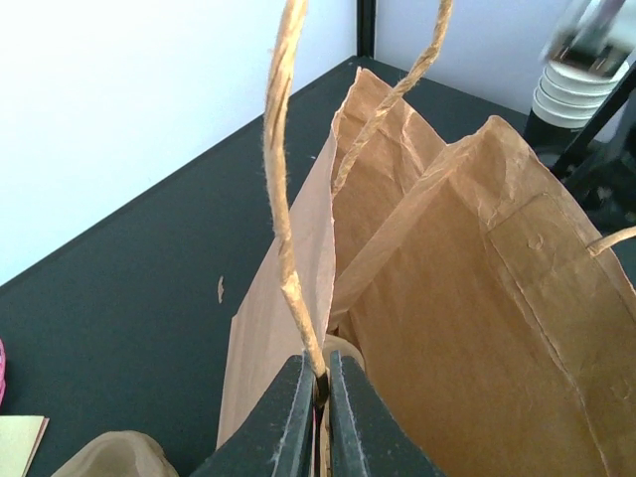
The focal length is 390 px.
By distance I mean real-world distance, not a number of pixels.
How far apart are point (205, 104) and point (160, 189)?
0.16 metres

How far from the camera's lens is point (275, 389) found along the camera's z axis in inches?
2.84

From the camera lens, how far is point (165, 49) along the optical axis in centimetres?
54.6

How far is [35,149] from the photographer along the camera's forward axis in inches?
19.17

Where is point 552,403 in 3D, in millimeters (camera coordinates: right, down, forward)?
(117, 82, 194)

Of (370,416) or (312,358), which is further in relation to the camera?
(312,358)

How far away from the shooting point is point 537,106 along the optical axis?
1.681ft

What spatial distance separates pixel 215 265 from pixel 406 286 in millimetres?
299

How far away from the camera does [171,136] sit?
0.62 metres

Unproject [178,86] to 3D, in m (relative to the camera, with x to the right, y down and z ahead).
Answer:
(-0.214, -0.235, 0.589)

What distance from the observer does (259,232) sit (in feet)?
1.81

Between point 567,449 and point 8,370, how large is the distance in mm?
552

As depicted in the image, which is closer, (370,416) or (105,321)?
(370,416)

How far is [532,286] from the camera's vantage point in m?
0.21

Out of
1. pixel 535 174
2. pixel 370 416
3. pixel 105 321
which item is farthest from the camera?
pixel 105 321

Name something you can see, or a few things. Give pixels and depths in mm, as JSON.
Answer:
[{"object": "brown bag", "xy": [467, 299], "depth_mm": 253}]

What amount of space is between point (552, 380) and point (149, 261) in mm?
489

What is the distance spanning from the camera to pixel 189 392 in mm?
419
